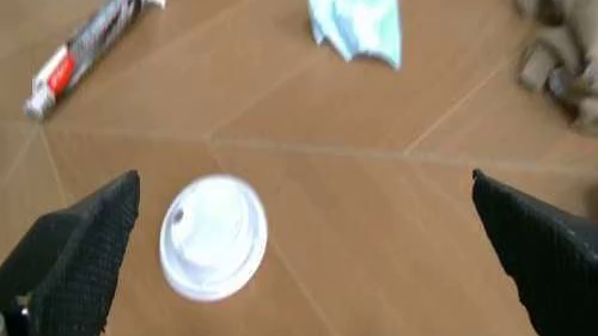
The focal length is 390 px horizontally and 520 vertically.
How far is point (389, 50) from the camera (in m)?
0.43
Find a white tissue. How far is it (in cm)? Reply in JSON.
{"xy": [354, 13], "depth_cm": 44.2}
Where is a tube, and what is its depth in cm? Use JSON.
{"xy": [91, 42], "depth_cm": 47.0}
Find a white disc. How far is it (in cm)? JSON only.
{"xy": [214, 233], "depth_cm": 33.4}
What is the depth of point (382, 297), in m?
0.30
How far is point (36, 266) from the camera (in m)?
0.08
